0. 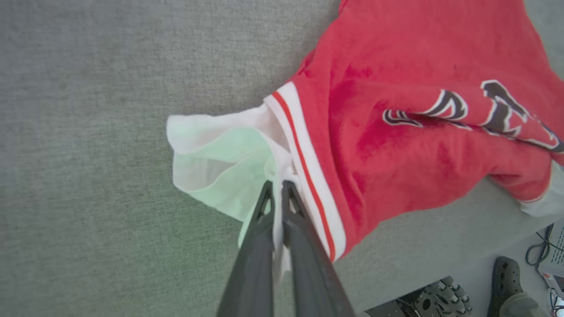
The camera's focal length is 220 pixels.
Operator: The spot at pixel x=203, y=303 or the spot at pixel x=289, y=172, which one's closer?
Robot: the spot at pixel x=289, y=172
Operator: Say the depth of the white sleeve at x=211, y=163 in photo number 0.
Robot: 0.105 m
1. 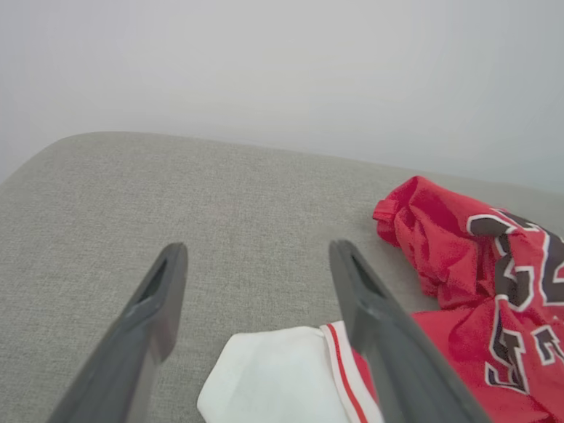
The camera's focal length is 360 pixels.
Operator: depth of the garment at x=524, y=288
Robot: 0.225 m
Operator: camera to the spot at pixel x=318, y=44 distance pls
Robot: 0.519 m
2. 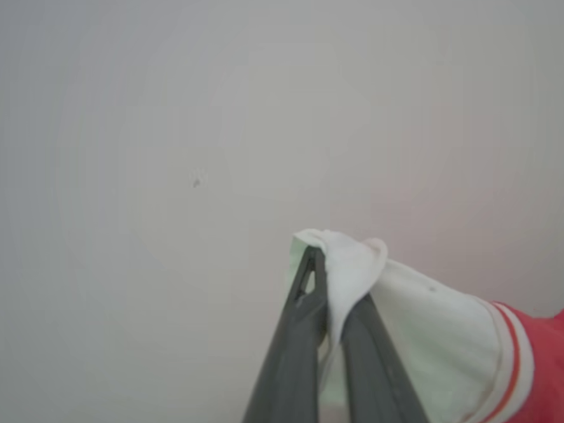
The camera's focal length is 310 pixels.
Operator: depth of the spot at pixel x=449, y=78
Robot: 0.257 m
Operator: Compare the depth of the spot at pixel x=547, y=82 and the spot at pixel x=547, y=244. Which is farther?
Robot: the spot at pixel x=547, y=244
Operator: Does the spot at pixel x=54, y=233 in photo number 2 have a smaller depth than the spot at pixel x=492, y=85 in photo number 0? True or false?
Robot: false
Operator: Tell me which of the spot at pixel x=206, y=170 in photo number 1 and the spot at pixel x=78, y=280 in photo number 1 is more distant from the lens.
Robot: the spot at pixel x=206, y=170 in photo number 1
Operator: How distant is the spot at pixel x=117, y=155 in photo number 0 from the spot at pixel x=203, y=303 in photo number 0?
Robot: 0.095 m
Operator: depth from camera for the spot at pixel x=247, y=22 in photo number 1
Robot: 0.496 m
